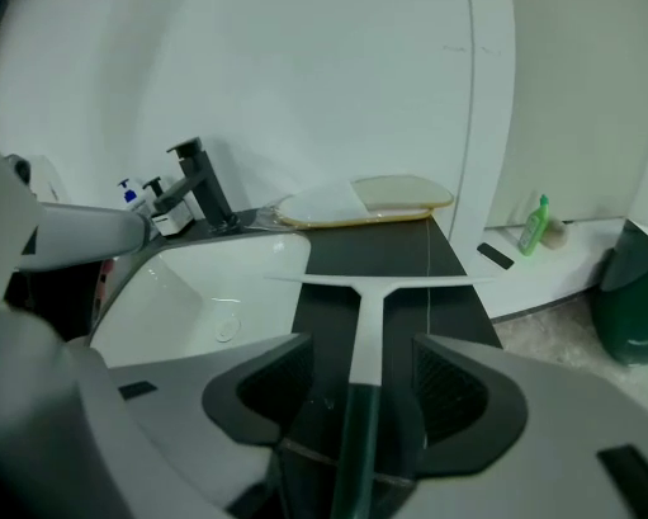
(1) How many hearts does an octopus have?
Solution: An octopus has three hearts.
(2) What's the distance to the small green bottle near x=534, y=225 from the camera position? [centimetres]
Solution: Around 42.3 cm
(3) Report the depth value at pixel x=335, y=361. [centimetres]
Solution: Around 16.0 cm
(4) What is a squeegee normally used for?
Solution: Wiping water off flat surfaces
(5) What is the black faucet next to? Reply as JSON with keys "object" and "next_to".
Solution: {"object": "black faucet", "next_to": "white sink"}
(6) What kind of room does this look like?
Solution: It looks like a bathroom or washroom, with a sink set by a dark countertop.
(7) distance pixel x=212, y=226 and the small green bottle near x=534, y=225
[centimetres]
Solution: Around 97.5 cm
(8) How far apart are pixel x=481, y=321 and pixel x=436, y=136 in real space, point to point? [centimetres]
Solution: Around 30.9 cm
